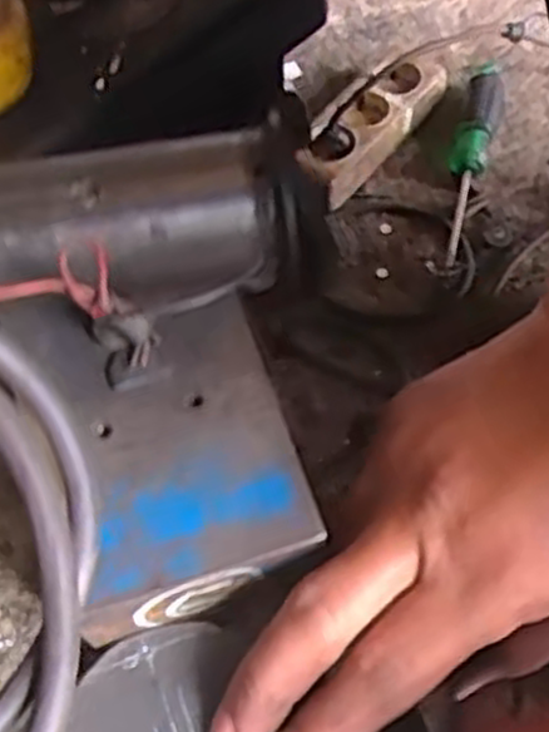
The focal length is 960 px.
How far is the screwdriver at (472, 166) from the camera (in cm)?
78.0
